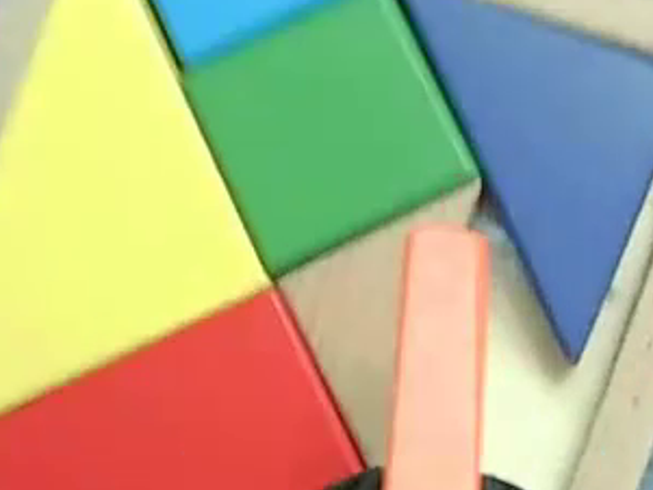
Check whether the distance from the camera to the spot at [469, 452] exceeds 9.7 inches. no
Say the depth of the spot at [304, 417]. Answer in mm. 149 millimetres
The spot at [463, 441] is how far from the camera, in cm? 10.6 centimetres
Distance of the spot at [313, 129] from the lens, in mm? 155 millimetres
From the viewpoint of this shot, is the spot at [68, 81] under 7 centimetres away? no
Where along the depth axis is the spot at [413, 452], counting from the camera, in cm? 10.7 centimetres
